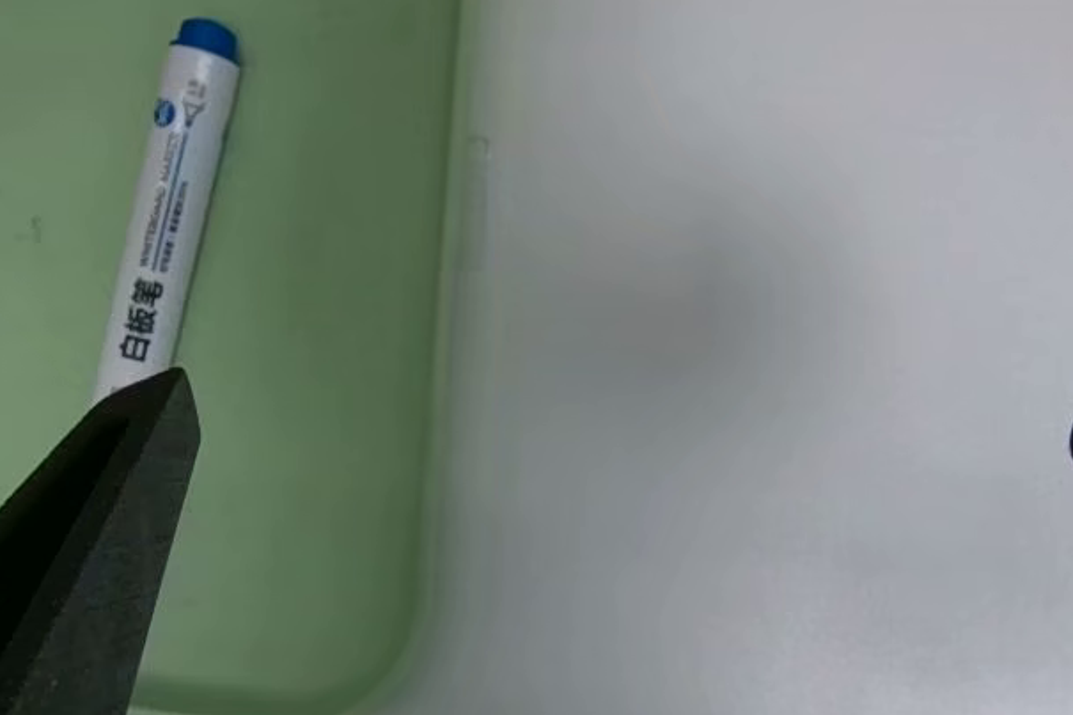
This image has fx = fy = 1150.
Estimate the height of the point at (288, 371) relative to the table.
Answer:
0.000 m.
